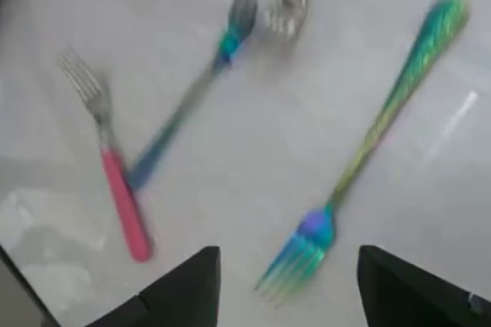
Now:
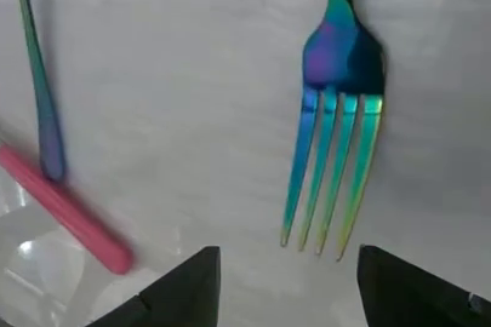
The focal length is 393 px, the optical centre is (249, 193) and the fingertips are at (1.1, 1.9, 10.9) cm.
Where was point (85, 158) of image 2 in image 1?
[159, 186]
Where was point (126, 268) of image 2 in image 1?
[144, 258]
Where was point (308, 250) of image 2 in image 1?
[267, 300]
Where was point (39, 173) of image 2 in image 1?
[122, 177]
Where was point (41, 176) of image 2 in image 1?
[123, 179]
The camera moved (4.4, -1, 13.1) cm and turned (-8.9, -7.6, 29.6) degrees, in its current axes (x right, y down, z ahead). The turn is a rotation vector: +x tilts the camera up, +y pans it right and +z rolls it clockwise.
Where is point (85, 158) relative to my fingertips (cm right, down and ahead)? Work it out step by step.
Match in image 1: (159, 186)
Lens distortion: small
Corrected for the turn = (159, 186) rotated by (8.9, 7.6, -29.6) degrees = (203, 160)
Parallax in x = 203 - 85 = 118 px
Pixels from centre = 203 - 249 = -46 px
Depth = (focal length * move right - pixels from centre * move ahead) / parallax = (393 * 4.4 - (-46) * 13.1) / 118 = (1729.2 - (-602.6)) / 118 = 2331.8 / 118 = 19.8 cm
Right of the camera = (x - centre x) * depth / focal length = (85 - 249) * 19.8 / 393 = -8.3 cm
Down from the camera = (y - centre y) * depth / focal length = (158 - 193) * 19.8 / 393 = -1.8 cm
Offset = (right, down, depth) - fingertips = (-8.3, -1.8, 19.8) - (1.1, 1.9, 10.9) = (-9.4, -3.7, 8.9) cm
Is that point where the fingertips would close? no
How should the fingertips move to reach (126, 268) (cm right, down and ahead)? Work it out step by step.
Match in image 1: (144, 258)
Lens distortion: small
Corrected for the turn = (144, 258) rotated by (8.9, 7.6, -29.6) degrees = (226, 227)
Parallax in x = 226 - 126 = 100 px
Pixels from centre = 226 - 249 = -23 px
Depth = (focal length * move right - pixels from centre * move ahead) / parallax = (393 * 4.4 - (-23) * 13.1) / 100 = (1729.2 - (-301.3)) / 100 = 2030.5 / 100 = 20.3 cm
Right of the camera = (x - centre x) * depth / focal length = (126 - 249) * 20.3 / 393 = -6.4 cm
Down from the camera = (y - centre y) * depth / focal length = (268 - 193) * 20.3 / 393 = 3.9 cm
Offset = (right, down, depth) - fingertips = (-6.4, 3.9, 20.3) - (1.1, 1.9, 10.9) = (-7.5, 2.0, 9.4) cm
Is that point where the fingertips would close? no
